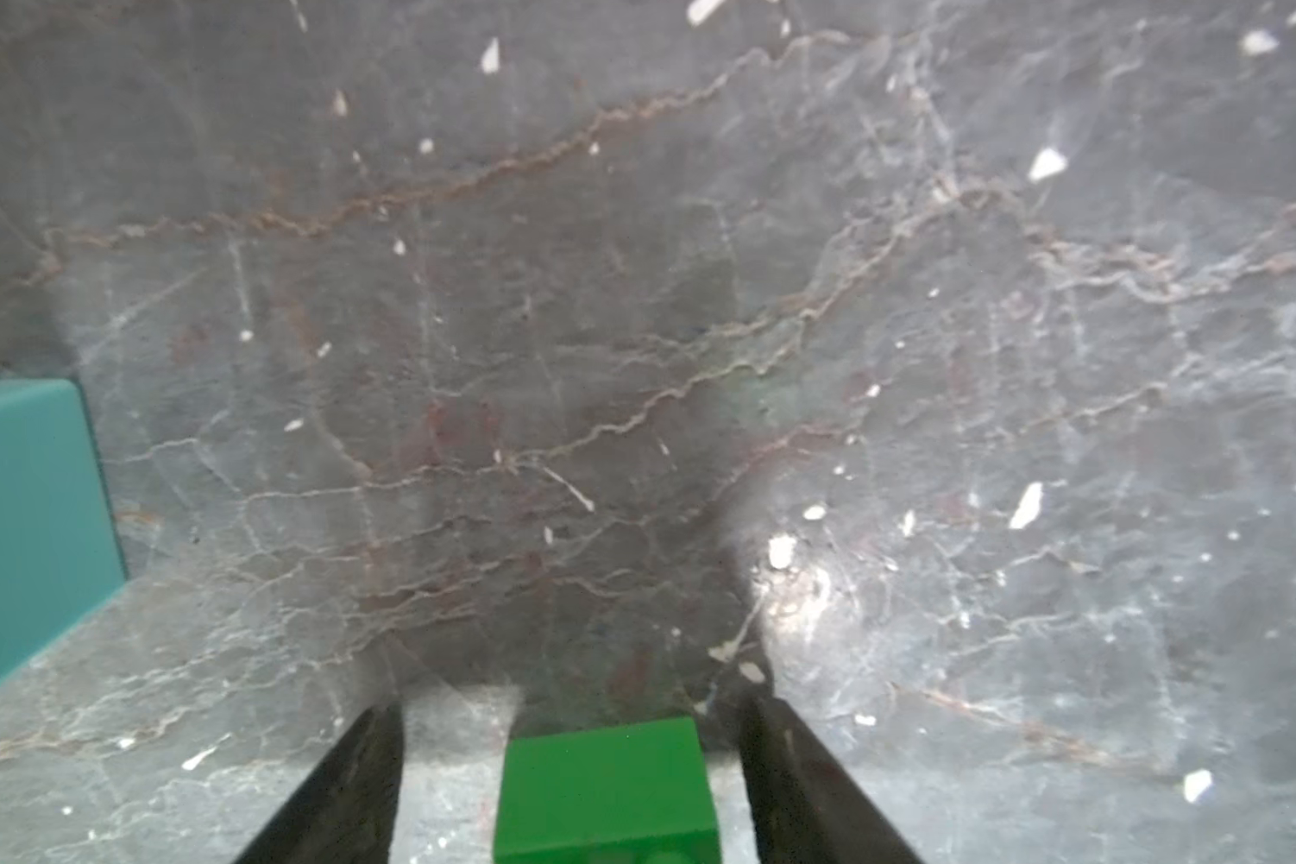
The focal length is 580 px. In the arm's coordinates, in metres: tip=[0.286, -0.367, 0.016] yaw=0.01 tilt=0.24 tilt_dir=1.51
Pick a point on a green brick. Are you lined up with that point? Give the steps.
Green brick: at (606, 805)
Where the gripper would land: (573, 743)
Gap right in the picture: about 0.005 m
Gap up in the picture: about 0.002 m
Picture right, in the arm's axes = (cos(yaw), sin(yaw)) = (cos(0.01), sin(0.01)) = (1.000, 0.010)
Picture up, in the arm's axes = (-sin(yaw), cos(yaw)) = (-0.010, 1.000)
Move = gap right * picture right + gap up * picture up = 0.005 * (1.000, 0.010) + 0.002 * (-0.010, 1.000) = (0.005, 0.002) m
New position = tip + move = (0.286, -0.367) + (0.005, 0.002) = (0.291, -0.365) m
Distance to move = sqrt(0.005^2 + 0.002^2) = 0.005 m
Lined up (within 0.02 m)? 0.005 < 0.02, so yes
